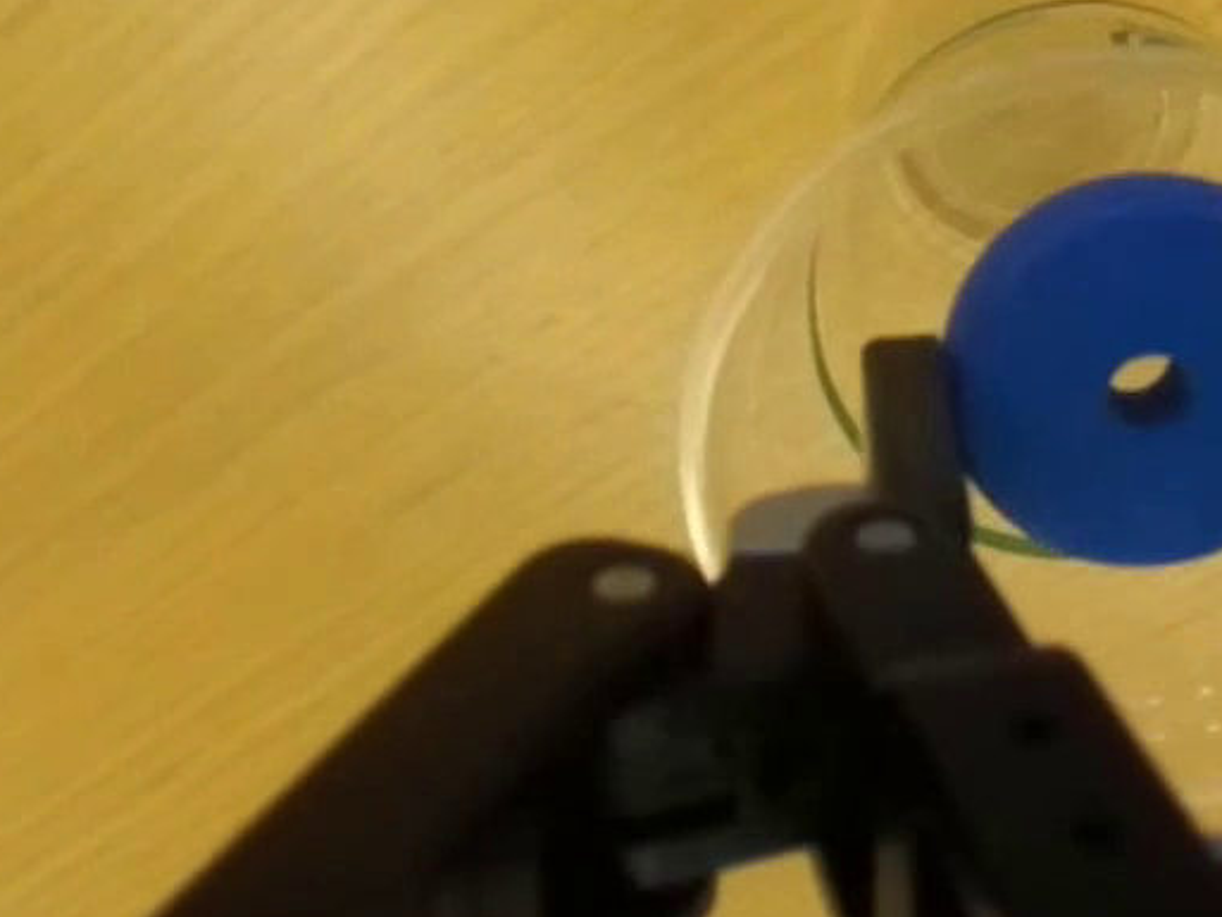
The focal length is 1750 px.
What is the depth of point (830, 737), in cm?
11.7
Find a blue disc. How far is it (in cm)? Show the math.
Position in the image: (1144, 315)
Edges: (1148, 175), (1148, 563)
Apparent size = 563 − 175 = 388 px
Physical size ≈ 3.7 cm
Depth = focal length × physical size ÷ apparent size = 1750 × 3.7 ÷ 388 = 16.7 cm
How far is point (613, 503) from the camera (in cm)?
32.1
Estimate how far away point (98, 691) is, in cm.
34.5
